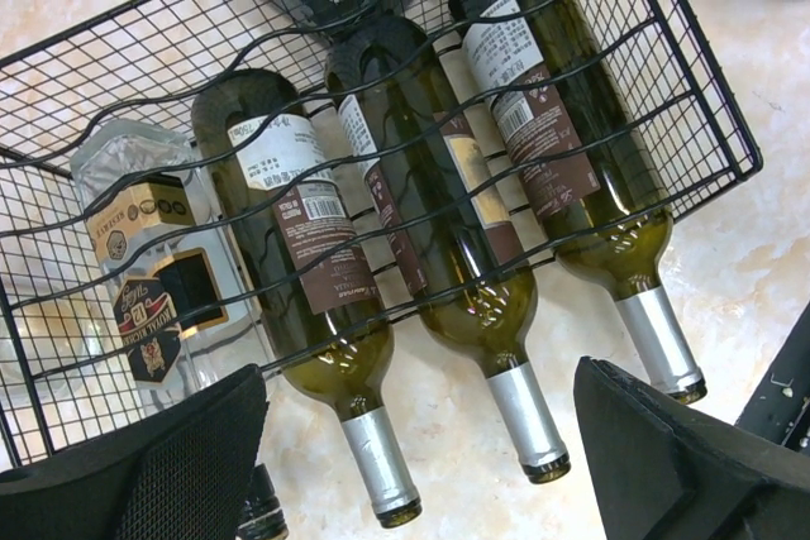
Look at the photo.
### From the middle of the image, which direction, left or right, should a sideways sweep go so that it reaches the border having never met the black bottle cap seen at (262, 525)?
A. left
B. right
B

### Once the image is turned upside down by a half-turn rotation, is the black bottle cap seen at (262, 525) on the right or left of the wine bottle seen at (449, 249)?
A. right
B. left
A

